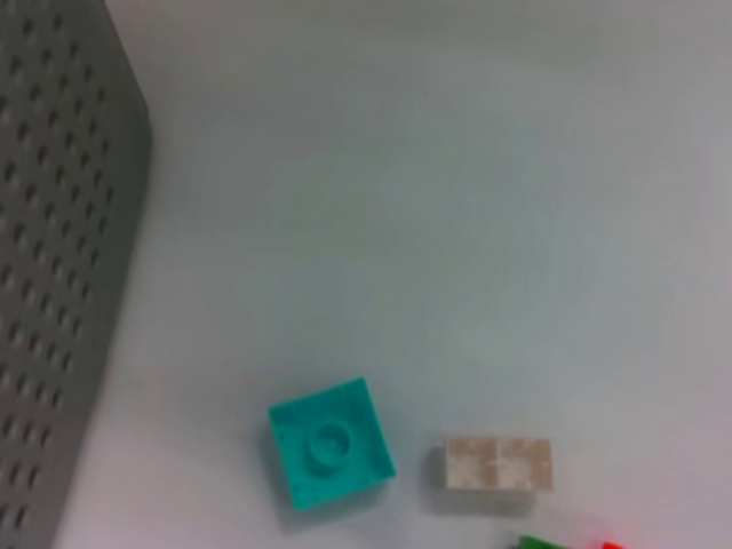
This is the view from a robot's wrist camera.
[INFO] the teal block at pixel [334, 451] - width: 3.0 cm
[INFO] estimated width of the beige block at pixel [482, 463]: 1.4 cm
[INFO] Distance (the teal block at pixel [334, 451], the beige block at pixel [482, 463]): 4.4 cm
[INFO] the beige block at pixel [482, 463] length: 3.1 cm
[INFO] lens-to-teal block at pixel [334, 451] distance: 21.2 cm
